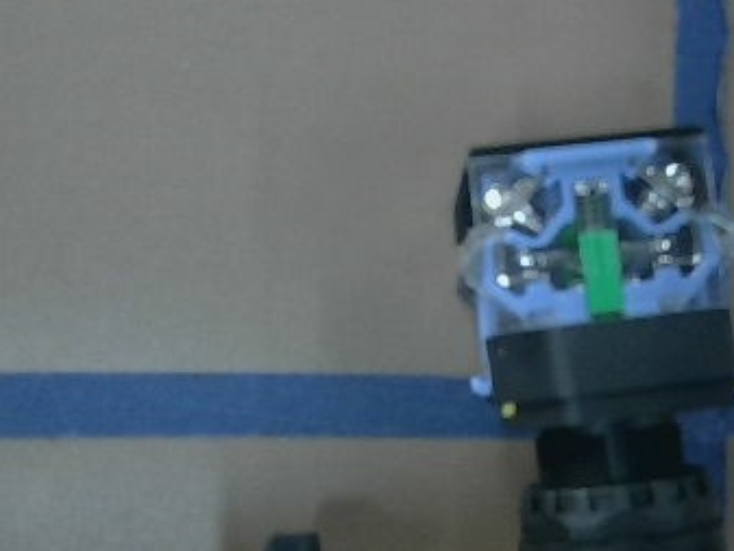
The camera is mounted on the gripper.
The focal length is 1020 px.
[request] I want to know how far the point at (x=96, y=212) is from the point at (x=676, y=390).
(A) 0.03 m (B) 0.09 m (C) 0.05 m (D) 0.06 m
[reply] B
[request] For this image, determine the depth of the point at (x=676, y=390).
(A) 0.29 m (B) 0.19 m (C) 0.13 m (D) 0.45 m
[reply] C
[request] How far does the camera sit from the point at (x=240, y=179)?
(A) 0.16 m (B) 0.09 m (C) 0.54 m (D) 0.30 m
[reply] A
[request] Length of the straight line joining the point at (x=188, y=303) and the point at (x=240, y=179)?
(A) 0.09 m (B) 0.01 m (C) 0.04 m (D) 0.02 m
[reply] D
[request] What's the camera's distance to the point at (x=188, y=303)?
(A) 0.16 m (B) 0.56 m (C) 1.05 m (D) 0.30 m
[reply] A
[request] What distance is there between the point at (x=438, y=142) and the point at (x=66, y=316)?
(A) 0.13 m (B) 0.26 m (C) 0.06 m (D) 0.51 m
[reply] C
